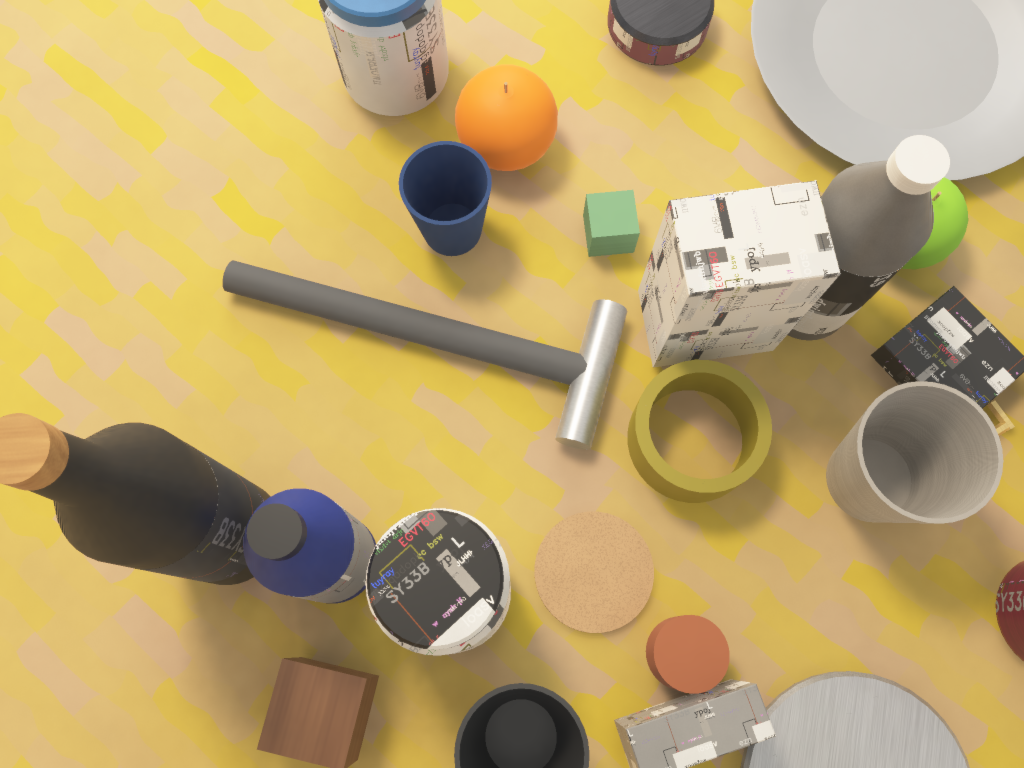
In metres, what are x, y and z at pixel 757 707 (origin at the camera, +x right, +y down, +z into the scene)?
(0.151, 0.199, 0.571)

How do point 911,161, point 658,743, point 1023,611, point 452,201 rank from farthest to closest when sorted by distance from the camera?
point 452,201 > point 1023,611 > point 658,743 > point 911,161

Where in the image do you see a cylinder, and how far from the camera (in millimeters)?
(688, 653), 612 millimeters

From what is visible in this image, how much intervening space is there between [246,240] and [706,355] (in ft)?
1.215

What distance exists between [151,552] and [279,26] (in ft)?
1.629

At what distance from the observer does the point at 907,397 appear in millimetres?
611

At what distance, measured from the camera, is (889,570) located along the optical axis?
0.664m

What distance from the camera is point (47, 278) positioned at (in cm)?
72.8

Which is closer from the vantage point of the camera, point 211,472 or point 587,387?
point 211,472

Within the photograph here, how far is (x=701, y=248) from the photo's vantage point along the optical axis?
1.852ft

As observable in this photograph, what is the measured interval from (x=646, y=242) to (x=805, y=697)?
35.3 centimetres

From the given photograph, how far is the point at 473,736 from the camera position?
0.581 metres

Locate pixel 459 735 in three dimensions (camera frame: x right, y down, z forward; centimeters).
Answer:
(-3.0, 20.3, 53.7)

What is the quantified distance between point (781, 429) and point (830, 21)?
358 millimetres

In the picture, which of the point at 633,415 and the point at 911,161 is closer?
the point at 911,161

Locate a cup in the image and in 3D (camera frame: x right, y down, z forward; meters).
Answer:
(447,195), at (-0.051, -0.148, 0.728)

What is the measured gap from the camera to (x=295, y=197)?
745 mm

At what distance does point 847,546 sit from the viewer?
2.194 ft

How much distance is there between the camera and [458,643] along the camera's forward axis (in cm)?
51.7
